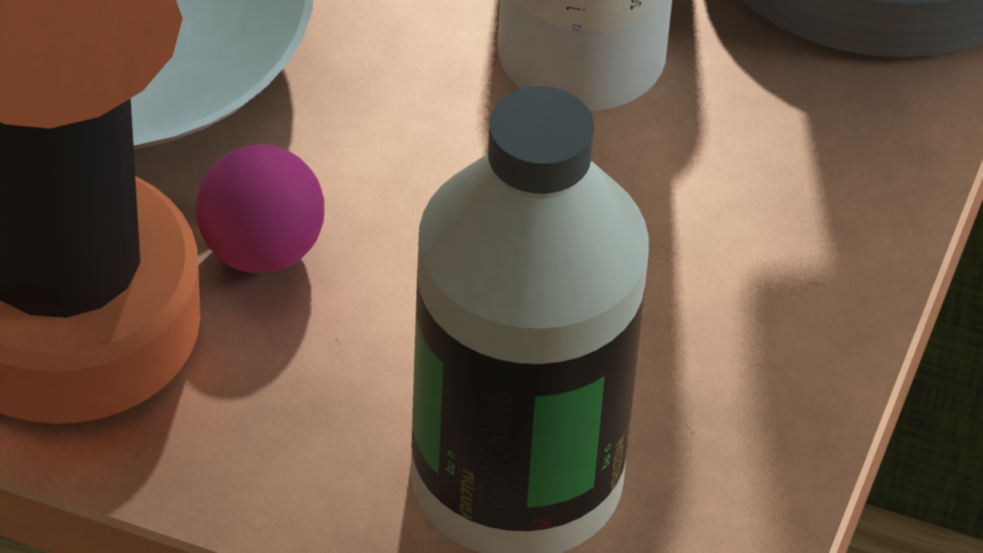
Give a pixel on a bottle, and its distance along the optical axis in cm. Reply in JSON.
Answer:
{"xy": [527, 335], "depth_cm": 103.9}

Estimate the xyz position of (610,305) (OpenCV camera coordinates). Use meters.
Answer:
(0.035, 0.008, 1.042)

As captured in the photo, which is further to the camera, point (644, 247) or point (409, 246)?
point (409, 246)

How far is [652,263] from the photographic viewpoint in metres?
1.205

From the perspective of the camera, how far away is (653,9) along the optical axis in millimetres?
1224

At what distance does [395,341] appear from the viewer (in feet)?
3.868

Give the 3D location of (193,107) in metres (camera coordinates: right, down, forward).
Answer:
(-0.103, -0.058, 1.233)

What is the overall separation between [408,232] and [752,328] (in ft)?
0.399

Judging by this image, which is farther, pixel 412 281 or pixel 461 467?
pixel 412 281

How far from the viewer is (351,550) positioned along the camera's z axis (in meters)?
1.124

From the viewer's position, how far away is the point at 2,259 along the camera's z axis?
1.121m

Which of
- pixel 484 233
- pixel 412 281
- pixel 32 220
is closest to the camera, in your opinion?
pixel 484 233

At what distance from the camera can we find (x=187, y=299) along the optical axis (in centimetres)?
114.7

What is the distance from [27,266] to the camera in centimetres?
111.7

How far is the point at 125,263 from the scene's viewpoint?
3.720 feet

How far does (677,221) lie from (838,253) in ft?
0.182

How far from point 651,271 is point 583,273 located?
17.0cm

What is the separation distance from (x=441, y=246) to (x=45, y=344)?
15.4 cm
